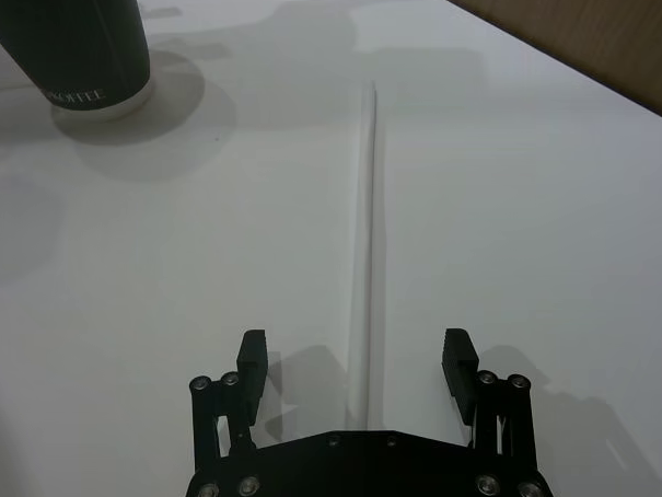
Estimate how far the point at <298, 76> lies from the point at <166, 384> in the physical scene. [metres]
It comes to 0.208 metres.
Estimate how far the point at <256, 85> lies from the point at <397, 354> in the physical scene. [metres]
It comes to 0.194 metres.
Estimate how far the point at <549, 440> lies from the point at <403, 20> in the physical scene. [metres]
It comes to 0.295 metres.
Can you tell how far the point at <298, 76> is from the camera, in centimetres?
Maybe 28.6 centimetres.
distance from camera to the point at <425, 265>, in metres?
Its depth is about 0.211 metres.
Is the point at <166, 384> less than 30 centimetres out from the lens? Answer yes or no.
yes
